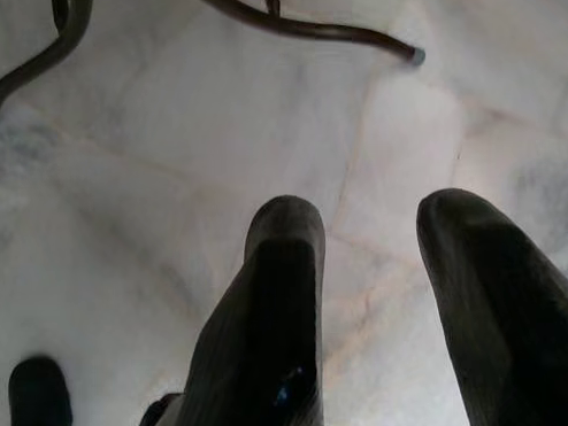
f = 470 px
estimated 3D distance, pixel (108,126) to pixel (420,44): 472 millimetres
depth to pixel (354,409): 626 millimetres
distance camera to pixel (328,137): 662 millimetres
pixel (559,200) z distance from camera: 641 millimetres
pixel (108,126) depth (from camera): 677 millimetres
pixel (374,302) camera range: 637 millimetres
